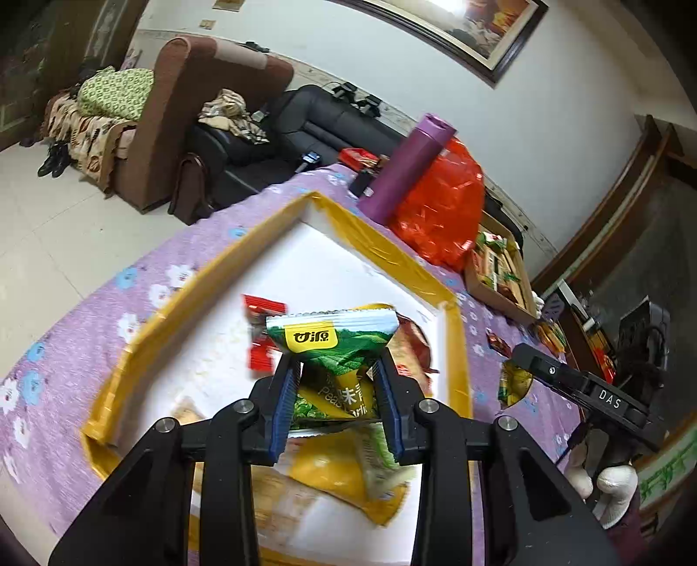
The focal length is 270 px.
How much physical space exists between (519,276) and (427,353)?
50.5cm

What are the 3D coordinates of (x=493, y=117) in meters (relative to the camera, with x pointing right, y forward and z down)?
(1.020, 1.252, -1.088)

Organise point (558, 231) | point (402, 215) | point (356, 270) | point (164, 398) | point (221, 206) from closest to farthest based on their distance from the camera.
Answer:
point (164, 398)
point (356, 270)
point (402, 215)
point (221, 206)
point (558, 231)

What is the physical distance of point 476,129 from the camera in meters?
1.34

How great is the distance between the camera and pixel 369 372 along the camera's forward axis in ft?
0.37

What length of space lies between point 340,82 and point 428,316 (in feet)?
5.64

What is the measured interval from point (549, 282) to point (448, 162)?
165.2cm

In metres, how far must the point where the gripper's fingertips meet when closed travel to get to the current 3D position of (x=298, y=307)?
0.10

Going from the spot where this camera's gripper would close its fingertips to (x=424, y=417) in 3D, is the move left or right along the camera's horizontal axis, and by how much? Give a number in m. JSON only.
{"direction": "right", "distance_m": 0.027}

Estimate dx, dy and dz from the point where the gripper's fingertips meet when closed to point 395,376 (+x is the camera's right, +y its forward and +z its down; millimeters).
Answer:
(22, -38, -2)

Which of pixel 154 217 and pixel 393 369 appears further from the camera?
pixel 154 217

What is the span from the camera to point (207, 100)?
3.030ft

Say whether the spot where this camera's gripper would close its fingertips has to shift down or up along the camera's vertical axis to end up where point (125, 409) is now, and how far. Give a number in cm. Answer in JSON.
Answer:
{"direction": "down", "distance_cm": 2.6}

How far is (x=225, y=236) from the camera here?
0.23 meters

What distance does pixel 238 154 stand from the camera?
1048 millimetres

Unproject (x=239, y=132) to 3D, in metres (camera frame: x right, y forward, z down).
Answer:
(-0.440, 1.032, -0.707)

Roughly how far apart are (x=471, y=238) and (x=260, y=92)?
4.796 ft

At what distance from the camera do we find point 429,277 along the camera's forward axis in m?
0.32

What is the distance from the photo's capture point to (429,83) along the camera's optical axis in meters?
1.26

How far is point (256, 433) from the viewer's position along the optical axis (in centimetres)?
6.8

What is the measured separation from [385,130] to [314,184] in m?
1.26

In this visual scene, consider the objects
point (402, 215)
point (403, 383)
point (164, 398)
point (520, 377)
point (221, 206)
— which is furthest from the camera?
point (221, 206)

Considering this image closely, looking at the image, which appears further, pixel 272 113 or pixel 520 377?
pixel 272 113

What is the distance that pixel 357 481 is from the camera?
121mm

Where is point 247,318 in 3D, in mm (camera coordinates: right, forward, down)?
(-64, 188, 24)

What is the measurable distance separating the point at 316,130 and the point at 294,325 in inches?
61.05

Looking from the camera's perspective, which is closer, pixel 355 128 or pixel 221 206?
pixel 221 206
